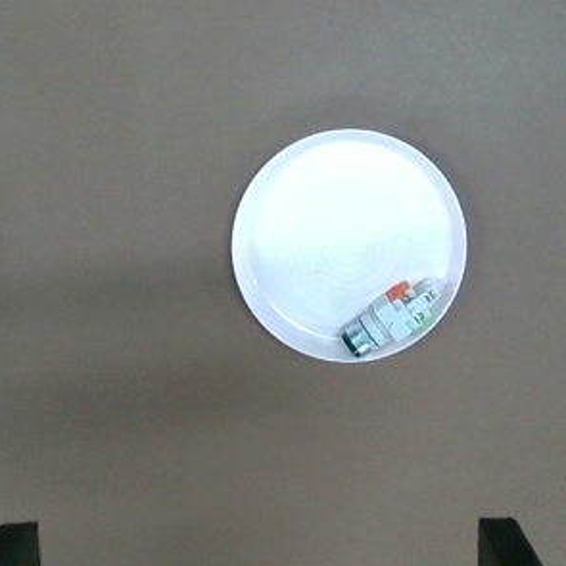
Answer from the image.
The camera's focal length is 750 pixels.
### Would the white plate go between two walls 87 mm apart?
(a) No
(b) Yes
a

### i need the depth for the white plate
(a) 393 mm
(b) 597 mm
b

